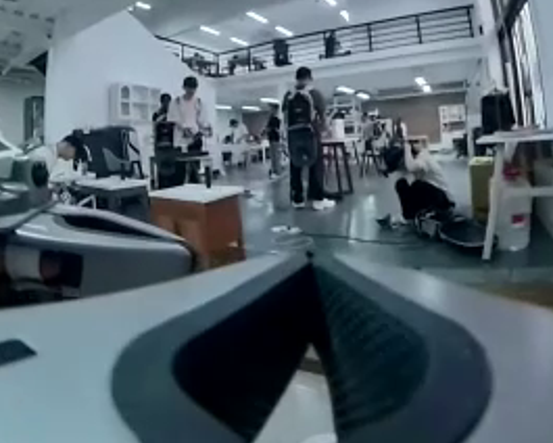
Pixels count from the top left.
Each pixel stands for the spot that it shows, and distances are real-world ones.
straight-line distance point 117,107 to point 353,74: 3.74 meters
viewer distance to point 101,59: 3.97 meters
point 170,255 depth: 0.19 meters
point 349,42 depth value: 4.42 meters
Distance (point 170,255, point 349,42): 5.26 meters
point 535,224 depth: 2.04 meters
